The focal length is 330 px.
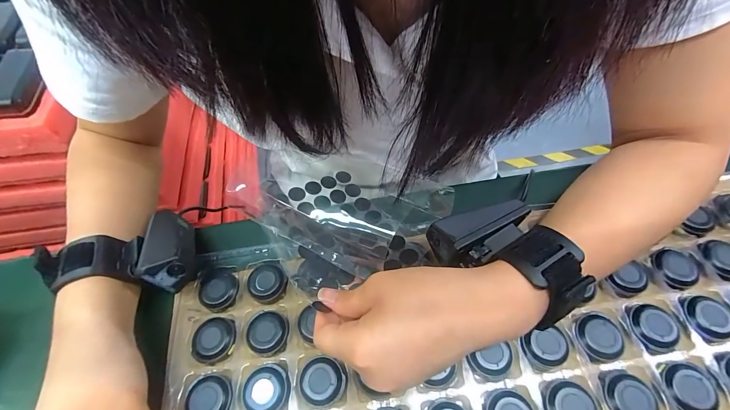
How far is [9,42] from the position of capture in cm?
38.3

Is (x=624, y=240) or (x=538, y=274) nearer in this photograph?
(x=538, y=274)

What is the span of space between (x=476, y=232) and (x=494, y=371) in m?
0.090

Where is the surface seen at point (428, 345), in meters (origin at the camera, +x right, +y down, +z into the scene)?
(0.032, 0.072, 0.169)

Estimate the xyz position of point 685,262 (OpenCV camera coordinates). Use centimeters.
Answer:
(23.4, 4.2, 24.2)

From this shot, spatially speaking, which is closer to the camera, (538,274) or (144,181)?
(538,274)

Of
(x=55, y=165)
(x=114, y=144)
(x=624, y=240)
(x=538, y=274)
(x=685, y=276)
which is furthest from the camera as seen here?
(x=55, y=165)

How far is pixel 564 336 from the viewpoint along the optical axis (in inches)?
8.58

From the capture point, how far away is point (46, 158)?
39.9cm

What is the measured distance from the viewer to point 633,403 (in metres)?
0.198

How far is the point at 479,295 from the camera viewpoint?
0.175m

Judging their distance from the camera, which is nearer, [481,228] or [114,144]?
[481,228]

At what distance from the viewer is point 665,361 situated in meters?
0.212

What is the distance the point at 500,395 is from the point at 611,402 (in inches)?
2.61

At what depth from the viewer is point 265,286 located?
24.9 cm

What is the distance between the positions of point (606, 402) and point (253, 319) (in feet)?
0.765

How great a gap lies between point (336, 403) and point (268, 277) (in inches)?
3.90

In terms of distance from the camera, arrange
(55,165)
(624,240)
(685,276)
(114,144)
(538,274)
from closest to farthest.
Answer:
(538,274)
(624,240)
(685,276)
(114,144)
(55,165)

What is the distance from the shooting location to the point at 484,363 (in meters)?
0.213

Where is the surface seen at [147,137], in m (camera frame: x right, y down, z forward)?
(-0.212, -0.065, 0.322)

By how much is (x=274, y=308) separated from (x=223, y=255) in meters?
0.062

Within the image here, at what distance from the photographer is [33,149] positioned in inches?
14.89

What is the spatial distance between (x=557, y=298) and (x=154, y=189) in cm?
32.5
